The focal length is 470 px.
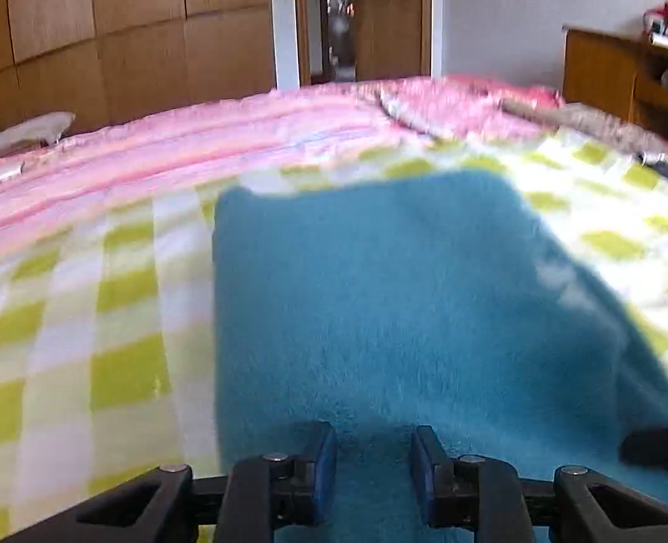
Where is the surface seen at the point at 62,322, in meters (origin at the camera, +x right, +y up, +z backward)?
(-0.227, -0.035, -0.344)

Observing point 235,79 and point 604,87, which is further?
point 235,79

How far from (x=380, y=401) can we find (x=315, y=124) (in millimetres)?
748

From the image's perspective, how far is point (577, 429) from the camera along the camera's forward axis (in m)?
0.165

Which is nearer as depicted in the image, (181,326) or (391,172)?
(181,326)

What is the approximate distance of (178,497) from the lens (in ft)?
0.263

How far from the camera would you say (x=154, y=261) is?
41.5 centimetres

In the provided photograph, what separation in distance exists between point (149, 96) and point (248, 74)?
49.6 cm

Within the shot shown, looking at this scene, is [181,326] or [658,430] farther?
[181,326]

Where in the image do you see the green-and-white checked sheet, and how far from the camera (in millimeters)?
[54, 330], 334 millimeters

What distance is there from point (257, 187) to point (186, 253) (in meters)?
0.171

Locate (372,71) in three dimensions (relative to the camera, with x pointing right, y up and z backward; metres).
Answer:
(0.203, 1.185, -2.592)

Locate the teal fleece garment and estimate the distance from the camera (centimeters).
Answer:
(420, 317), 20.0 centimeters

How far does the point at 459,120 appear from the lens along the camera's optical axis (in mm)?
853

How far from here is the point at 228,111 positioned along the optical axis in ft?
3.453

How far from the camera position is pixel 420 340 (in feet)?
0.626

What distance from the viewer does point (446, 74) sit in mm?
3082

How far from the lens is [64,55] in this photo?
1.776 m

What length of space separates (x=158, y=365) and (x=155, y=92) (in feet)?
6.980
